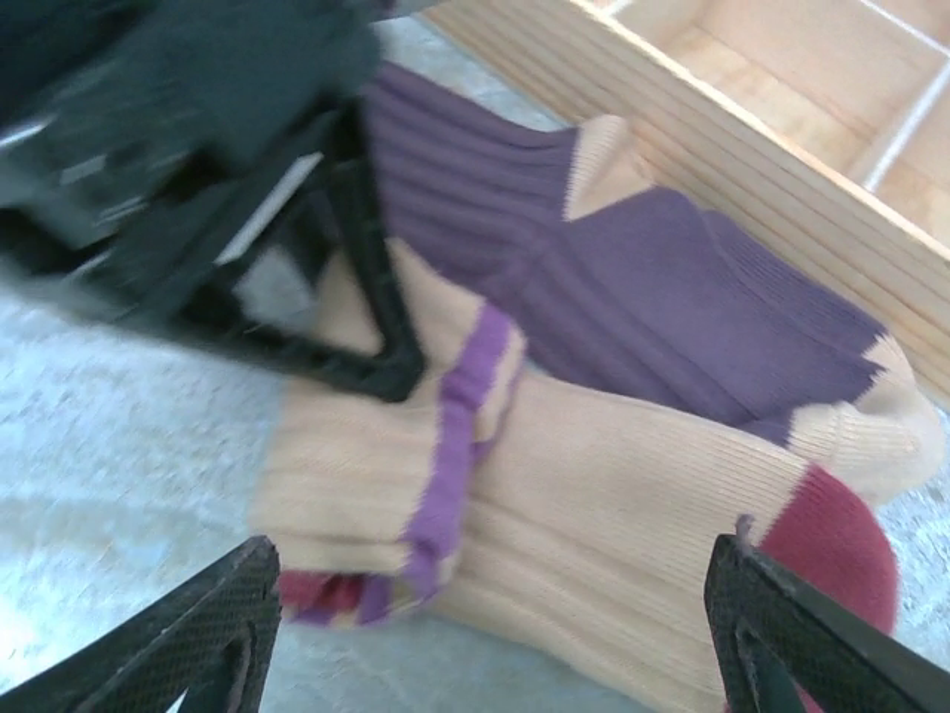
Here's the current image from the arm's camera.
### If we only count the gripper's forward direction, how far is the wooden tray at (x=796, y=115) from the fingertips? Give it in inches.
That'd be 9.1 in.

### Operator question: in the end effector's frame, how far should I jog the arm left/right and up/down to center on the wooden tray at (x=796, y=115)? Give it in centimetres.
It's 14.6 cm right and 5.7 cm up in the gripper's frame.

